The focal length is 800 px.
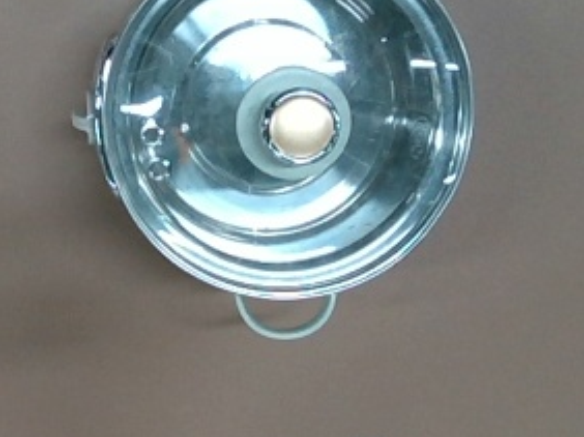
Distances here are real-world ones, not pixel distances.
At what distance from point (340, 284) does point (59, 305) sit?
0.814 feet

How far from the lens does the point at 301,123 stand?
1.566 feet

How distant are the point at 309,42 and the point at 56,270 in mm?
275

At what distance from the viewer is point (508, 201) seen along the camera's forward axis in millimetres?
702

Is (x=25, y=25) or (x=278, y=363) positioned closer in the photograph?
(x=25, y=25)

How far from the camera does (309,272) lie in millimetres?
567

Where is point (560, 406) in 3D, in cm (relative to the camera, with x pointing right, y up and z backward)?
(22.9, -16.2, -75.0)

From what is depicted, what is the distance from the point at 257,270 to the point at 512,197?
0.255 meters

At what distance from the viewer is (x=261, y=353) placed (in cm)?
69.5

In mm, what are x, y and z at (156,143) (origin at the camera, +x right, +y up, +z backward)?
(-85, 47, -493)

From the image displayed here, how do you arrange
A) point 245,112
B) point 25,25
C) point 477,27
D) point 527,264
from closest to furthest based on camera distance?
point 245,112
point 25,25
point 477,27
point 527,264

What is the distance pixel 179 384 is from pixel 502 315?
0.281 meters

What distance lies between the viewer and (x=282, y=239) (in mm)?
599

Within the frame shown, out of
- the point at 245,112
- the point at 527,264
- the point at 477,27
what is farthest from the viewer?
the point at 527,264

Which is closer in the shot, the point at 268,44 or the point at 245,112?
the point at 245,112

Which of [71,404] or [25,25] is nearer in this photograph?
[25,25]

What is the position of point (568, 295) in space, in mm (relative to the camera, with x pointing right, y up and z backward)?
(231, -64, -729)

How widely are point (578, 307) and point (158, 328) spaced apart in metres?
0.359

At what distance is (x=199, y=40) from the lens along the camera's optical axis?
584mm

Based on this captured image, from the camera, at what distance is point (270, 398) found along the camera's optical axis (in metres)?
0.704

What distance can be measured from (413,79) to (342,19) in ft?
0.224

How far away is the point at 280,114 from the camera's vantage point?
475 mm

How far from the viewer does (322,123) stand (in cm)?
48.0
